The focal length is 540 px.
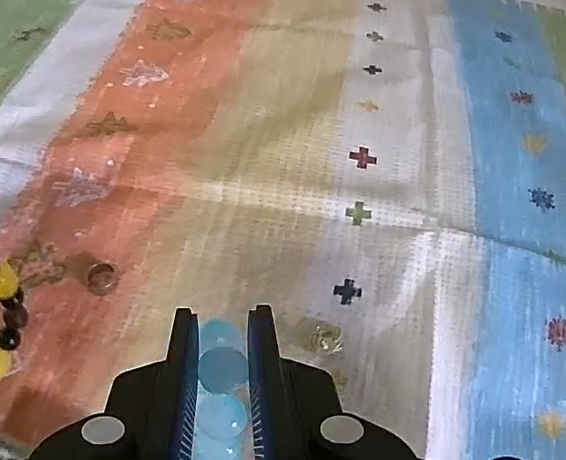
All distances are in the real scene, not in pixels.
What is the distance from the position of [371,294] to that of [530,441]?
0.422 ft

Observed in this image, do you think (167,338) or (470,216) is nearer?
(167,338)

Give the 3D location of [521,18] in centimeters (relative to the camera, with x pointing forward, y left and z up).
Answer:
(55.0, -28.0, 23.6)

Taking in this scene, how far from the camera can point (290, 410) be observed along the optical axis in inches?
3.45

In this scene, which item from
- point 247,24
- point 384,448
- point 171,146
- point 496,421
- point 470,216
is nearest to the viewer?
point 384,448

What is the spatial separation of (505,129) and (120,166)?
30.5 centimetres

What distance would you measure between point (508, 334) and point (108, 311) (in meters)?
0.24

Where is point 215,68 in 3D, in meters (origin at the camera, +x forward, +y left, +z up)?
(0.443, 0.056, 0.136)

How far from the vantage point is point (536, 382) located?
0.28 meters

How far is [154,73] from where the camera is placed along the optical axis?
1.428 ft

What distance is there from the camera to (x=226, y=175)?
1.201 feet

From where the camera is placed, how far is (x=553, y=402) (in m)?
0.28

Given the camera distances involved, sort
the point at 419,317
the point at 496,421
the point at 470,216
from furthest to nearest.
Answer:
the point at 470,216
the point at 419,317
the point at 496,421

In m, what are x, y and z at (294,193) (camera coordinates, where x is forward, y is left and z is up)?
(0.357, -0.008, 0.024)

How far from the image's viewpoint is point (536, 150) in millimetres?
407

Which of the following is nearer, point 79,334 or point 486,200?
point 79,334

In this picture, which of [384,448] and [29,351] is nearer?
[384,448]

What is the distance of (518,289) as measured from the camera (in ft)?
1.04

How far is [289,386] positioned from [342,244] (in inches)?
9.59

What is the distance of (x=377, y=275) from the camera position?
0.32 m

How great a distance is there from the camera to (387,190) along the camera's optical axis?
364 millimetres

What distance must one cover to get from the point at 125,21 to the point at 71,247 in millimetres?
264

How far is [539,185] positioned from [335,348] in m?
0.21
